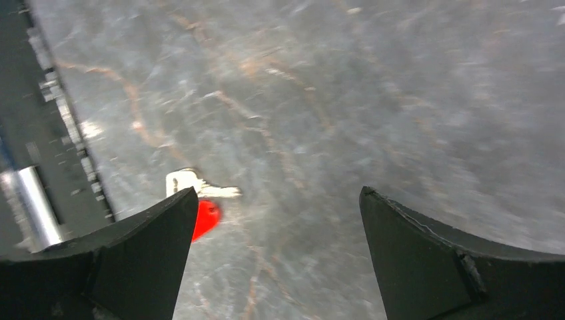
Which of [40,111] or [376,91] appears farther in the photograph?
[40,111]

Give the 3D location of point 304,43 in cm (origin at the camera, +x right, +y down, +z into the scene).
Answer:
(1.6, -7.7, 18.9)

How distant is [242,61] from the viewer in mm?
195

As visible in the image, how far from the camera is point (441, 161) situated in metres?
0.19

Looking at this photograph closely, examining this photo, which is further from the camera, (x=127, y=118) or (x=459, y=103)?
(x=127, y=118)

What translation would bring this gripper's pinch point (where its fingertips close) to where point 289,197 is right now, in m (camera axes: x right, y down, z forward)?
(0.008, 0.009, 0.054)

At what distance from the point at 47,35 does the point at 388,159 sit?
0.846 feet

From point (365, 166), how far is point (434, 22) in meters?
0.10

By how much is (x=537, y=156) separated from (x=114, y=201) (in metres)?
0.30

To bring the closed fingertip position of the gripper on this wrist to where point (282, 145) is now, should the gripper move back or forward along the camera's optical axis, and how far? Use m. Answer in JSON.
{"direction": "forward", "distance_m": 0.050}

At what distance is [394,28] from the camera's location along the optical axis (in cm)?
18.2

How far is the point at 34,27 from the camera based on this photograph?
0.21 meters

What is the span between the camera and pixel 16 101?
0.707 feet

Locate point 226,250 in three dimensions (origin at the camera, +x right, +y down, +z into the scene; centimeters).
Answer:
(-4.1, 6.6, 21.4)

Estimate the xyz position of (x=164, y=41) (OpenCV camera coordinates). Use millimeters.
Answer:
(-81, -83, 199)

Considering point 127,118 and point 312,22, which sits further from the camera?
point 127,118

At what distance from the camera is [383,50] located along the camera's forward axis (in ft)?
0.61

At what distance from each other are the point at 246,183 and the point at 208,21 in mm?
114

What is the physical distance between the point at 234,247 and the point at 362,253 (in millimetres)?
93

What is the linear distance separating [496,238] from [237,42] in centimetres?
21.9

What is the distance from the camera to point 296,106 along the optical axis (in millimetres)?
195

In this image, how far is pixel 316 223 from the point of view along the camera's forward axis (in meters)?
0.20

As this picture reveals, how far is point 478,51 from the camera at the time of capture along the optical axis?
0.587ft

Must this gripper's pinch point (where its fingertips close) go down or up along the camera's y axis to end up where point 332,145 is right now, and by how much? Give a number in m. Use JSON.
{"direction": "up", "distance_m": 0.027}

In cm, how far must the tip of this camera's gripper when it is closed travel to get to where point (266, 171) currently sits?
5.5
